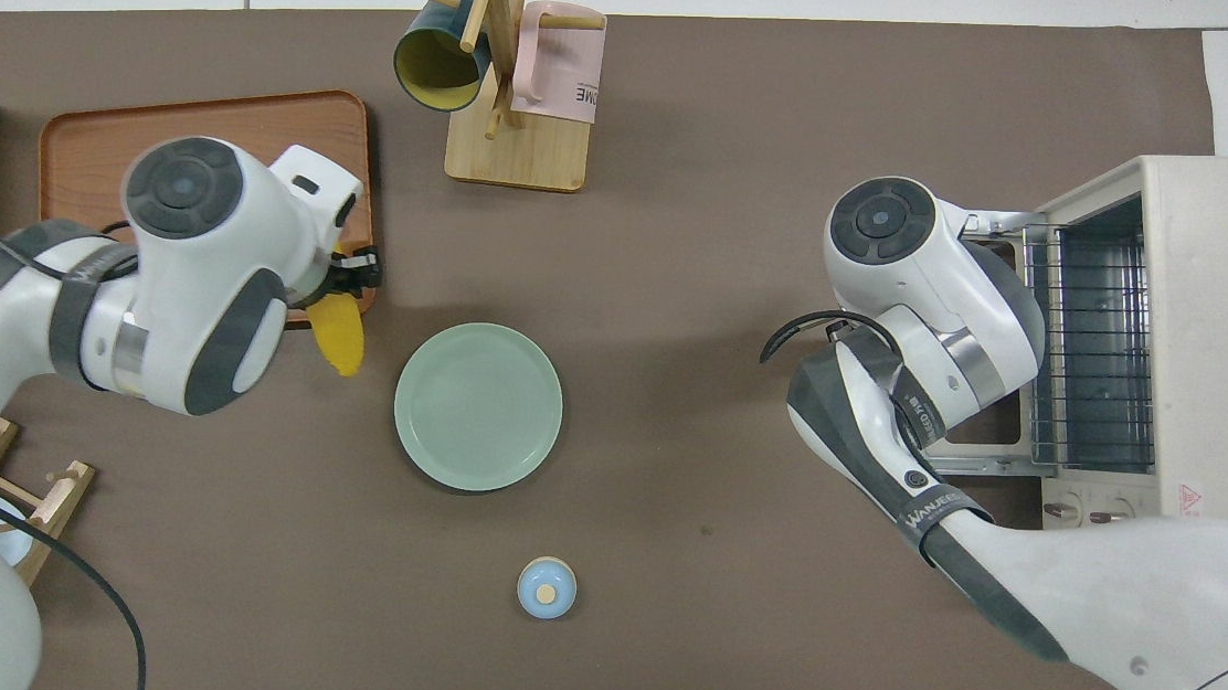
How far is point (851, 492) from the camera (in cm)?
84.0
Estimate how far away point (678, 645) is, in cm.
82.4
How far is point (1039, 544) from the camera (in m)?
0.422
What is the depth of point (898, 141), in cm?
87.7
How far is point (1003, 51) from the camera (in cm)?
88.6
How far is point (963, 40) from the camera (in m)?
0.885
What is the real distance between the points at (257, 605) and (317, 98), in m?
0.571
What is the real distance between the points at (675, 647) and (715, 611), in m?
0.059
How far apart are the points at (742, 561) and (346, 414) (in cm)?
47.0
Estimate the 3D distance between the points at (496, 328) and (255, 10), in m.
0.469
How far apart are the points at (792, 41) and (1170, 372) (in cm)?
51.8
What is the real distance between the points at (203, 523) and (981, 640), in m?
0.859
